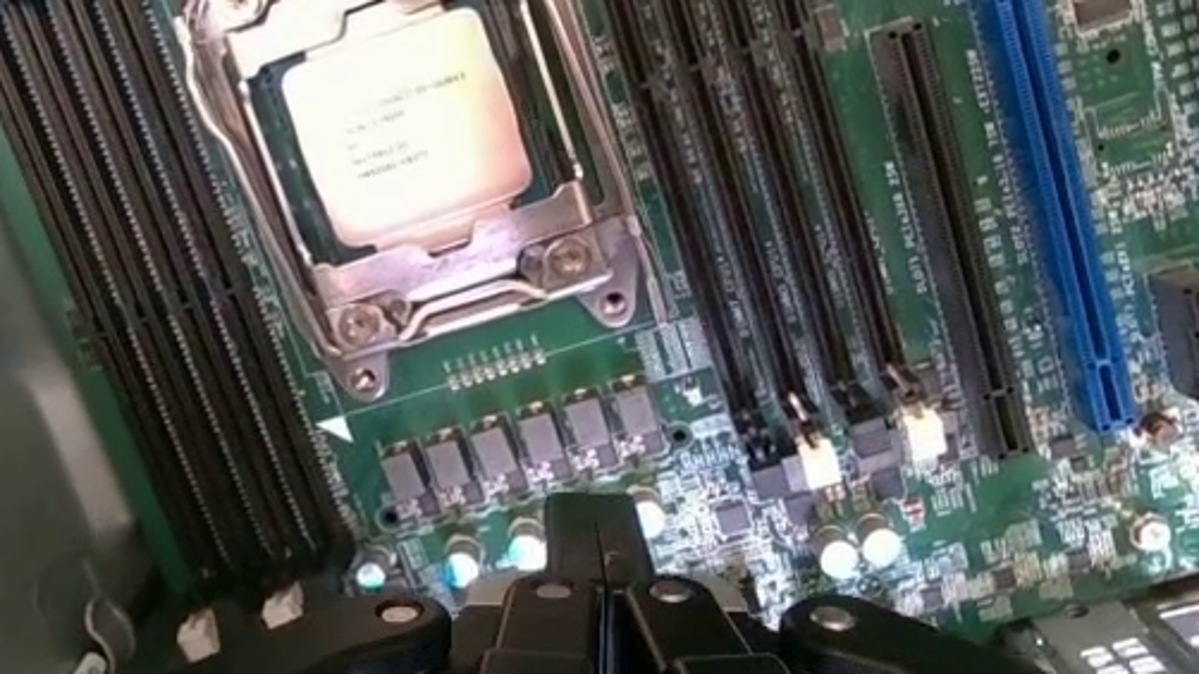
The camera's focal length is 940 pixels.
<question>Distance of the square cpu from the lens?
[a] 18.6 cm [b] 2.7 cm [c] 5.1 cm [d] 9.8 cm</question>
<answer>[a] 18.6 cm</answer>
<question>What's the square cpu's width?
[a] 2.7 cm [b] 7.1 cm [c] 4.3 cm [d] 1.6 cm</question>
<answer>[c] 4.3 cm</answer>
